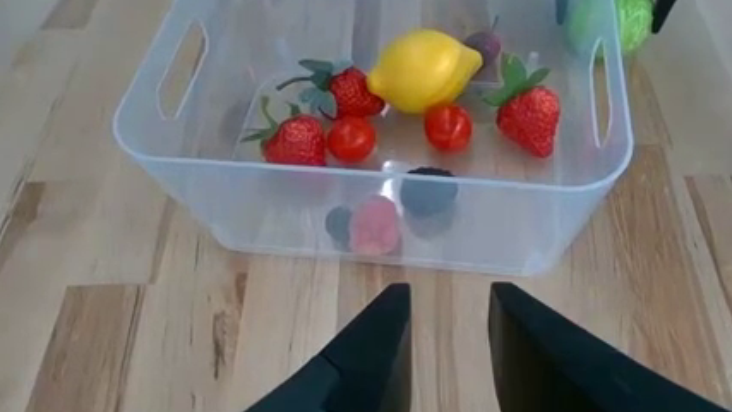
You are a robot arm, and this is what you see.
Query: What's the camera depth reading for the spot at pixel 319,256?
Result: about 0.27 meters
Query: Going by depth from the camera, is the spot at pixel 283,194 the nearer one relative to the spot at pixel 355,258? Return a boolean.
Result: true
Query: Is the spot at pixel 446,47 in front of the spot at pixel 378,332, as seen from the camera? Return a boolean.
Result: false
